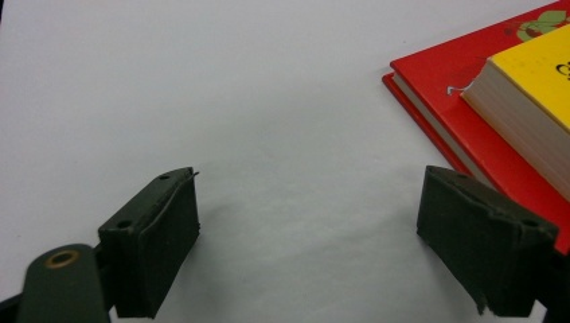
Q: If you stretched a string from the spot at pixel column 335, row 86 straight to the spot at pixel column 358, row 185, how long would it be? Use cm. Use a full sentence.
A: The straight-line distance between the spot at pixel column 335, row 86 and the spot at pixel column 358, row 185 is 5.0 cm.
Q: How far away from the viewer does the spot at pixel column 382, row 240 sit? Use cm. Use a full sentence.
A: The estimated depth of the spot at pixel column 382, row 240 from the camera is 10.1 cm.
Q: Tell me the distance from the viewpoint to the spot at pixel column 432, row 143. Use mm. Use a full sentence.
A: The estimated depth of the spot at pixel column 432, row 143 from the camera is 118 mm.
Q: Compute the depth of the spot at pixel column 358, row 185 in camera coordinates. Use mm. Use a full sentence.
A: Relative to the camera, the spot at pixel column 358, row 185 sits at a depth of 111 mm.
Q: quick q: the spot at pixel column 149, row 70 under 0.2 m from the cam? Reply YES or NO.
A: YES
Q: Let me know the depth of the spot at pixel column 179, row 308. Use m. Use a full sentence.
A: The distance from the camera to the spot at pixel column 179, row 308 is 0.093 m.
